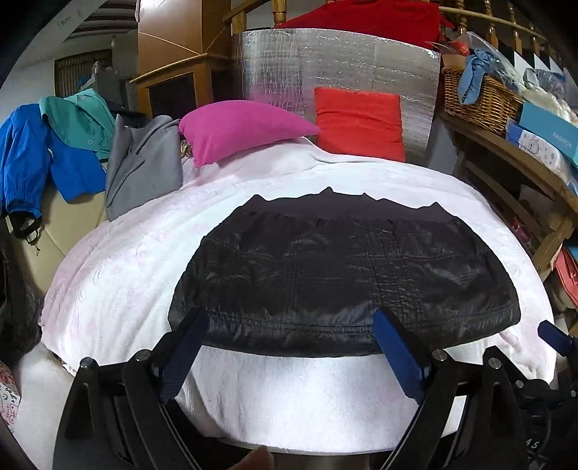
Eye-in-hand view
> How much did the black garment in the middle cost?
Can't tell from the photo
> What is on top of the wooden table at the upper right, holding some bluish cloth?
A wicker basket
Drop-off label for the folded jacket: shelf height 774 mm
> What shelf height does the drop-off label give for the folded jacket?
The label gives a shelf height of 774 mm.
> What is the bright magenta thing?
A pillow
> Depth of point (216,395) from the viewer, in centimetres? Tell me briefly.
The camera is 19.8 cm from point (216,395).
> How far is the black quilted garment at (343,274) located from the white blanket at (119,285), in centimetres? Tell me briefly.
~38.6 cm
> Is it the white blanket at (119,285) or the black quilted garment at (343,274) that's closer to the camera? Tell me briefly.
Should be the black quilted garment.
